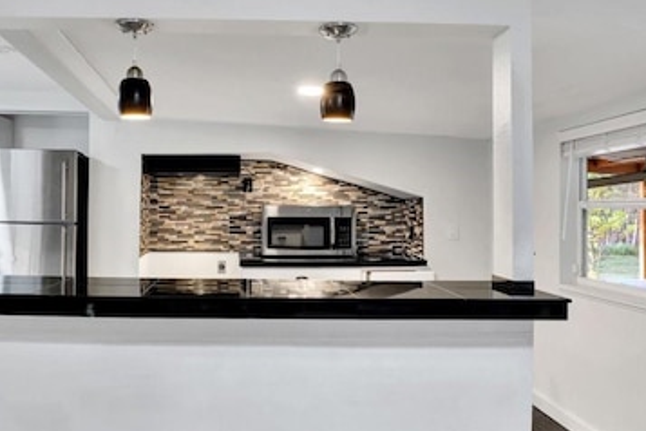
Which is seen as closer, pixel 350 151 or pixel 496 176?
pixel 496 176

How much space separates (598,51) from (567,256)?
1.85 meters

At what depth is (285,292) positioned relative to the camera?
74.2 inches

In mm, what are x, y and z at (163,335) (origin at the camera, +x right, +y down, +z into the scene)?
(-529, 398, 1875)

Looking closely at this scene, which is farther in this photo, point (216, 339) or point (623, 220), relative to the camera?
point (623, 220)

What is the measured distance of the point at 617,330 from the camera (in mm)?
3566

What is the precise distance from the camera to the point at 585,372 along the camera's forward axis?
386 centimetres

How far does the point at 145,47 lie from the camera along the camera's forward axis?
264cm

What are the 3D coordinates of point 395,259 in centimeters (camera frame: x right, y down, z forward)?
(59, 37, 508)

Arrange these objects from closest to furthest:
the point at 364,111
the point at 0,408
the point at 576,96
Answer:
the point at 0,408 < the point at 576,96 < the point at 364,111

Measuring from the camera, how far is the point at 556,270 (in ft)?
13.5

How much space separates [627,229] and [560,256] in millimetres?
486

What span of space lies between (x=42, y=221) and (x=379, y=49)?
2794 millimetres

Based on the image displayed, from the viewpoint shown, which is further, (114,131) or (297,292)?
(114,131)

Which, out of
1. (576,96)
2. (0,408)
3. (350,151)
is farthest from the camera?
(350,151)

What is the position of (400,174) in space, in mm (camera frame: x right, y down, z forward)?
(628, -343, 5009)

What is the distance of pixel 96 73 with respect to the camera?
3.13 metres

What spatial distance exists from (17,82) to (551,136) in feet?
12.5

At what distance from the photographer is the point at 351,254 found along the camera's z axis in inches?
206

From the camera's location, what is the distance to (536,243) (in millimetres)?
4318

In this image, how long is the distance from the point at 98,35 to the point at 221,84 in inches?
38.1

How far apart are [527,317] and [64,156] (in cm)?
341

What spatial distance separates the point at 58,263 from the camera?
13.5 feet
